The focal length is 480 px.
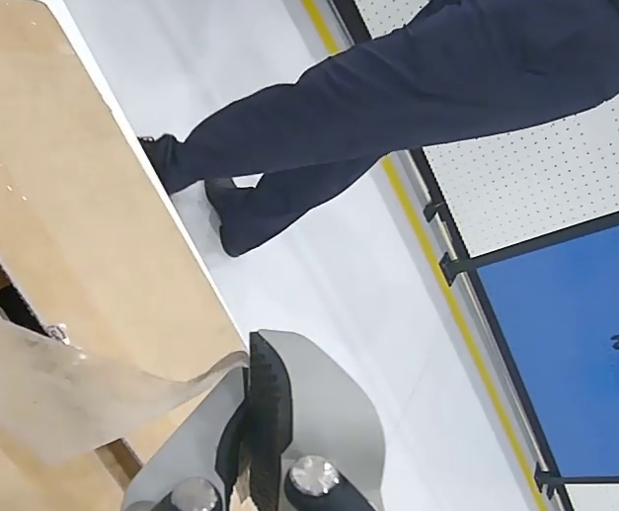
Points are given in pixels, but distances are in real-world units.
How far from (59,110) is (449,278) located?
91.69 inches

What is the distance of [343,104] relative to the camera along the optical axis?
0.895 m

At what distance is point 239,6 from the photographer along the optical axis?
1.701 metres

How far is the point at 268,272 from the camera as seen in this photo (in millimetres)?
1418

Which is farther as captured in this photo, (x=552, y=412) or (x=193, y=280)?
(x=552, y=412)

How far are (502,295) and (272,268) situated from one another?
1530 millimetres

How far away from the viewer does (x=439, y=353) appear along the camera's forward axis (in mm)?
2162

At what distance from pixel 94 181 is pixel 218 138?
0.807 meters

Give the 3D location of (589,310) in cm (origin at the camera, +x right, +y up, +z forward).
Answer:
(131.6, -27.5, 231.5)

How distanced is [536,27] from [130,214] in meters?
0.703

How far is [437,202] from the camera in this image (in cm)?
243.8

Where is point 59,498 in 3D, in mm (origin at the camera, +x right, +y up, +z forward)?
(-110, -106, 185)

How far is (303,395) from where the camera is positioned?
0.097 meters

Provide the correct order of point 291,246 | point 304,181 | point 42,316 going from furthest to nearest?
1. point 291,246
2. point 304,181
3. point 42,316

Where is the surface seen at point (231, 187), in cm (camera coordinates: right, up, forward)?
(-21.5, 16.5, 128.7)

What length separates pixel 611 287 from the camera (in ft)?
7.300

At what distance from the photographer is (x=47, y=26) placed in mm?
255

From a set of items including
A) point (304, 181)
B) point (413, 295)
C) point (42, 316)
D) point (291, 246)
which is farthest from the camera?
point (413, 295)

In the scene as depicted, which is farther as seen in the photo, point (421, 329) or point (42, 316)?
point (421, 329)

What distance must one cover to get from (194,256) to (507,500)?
2.617m

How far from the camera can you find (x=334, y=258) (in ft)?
5.614

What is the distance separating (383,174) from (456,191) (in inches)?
17.34
